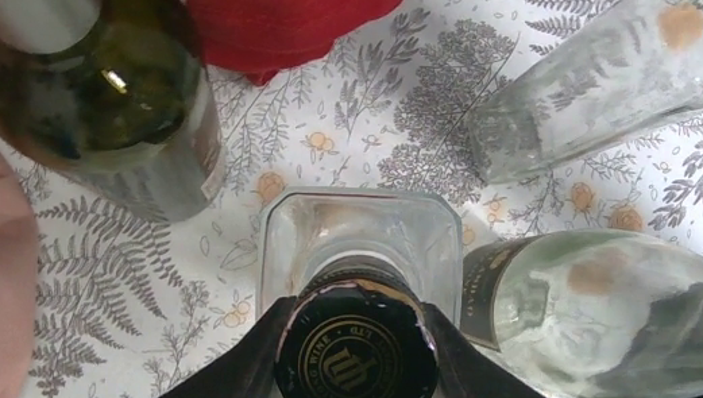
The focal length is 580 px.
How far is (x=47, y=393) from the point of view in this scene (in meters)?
0.343

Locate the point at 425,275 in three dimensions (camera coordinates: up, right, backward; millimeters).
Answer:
(-25, 24, -189)

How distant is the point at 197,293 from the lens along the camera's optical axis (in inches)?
14.36

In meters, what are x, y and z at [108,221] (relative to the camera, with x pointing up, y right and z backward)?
(-0.015, -0.150, -0.362)

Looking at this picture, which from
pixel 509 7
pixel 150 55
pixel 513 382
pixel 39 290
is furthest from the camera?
pixel 509 7

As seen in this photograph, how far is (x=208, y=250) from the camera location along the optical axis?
37.0 cm

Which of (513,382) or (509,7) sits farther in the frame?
(509,7)

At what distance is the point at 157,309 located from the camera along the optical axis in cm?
36.0

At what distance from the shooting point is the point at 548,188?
413mm

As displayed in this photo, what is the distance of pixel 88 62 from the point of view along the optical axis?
166 millimetres

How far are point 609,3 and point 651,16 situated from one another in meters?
0.237

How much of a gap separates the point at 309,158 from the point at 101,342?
0.566 ft

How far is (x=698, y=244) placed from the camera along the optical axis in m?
0.427

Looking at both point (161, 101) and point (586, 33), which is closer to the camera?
point (161, 101)

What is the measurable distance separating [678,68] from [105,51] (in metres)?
0.209

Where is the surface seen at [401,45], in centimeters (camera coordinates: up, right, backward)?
(10.6, 3.5, -41.0)

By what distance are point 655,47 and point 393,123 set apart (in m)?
0.193

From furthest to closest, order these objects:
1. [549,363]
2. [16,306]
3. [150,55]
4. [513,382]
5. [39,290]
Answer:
1. [39,290]
2. [16,306]
3. [549,363]
4. [150,55]
5. [513,382]

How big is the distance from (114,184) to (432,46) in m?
0.262

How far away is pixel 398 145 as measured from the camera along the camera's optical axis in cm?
39.9

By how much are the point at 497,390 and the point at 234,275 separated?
0.988ft

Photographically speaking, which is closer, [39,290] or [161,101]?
[161,101]

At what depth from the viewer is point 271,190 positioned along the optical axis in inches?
15.01
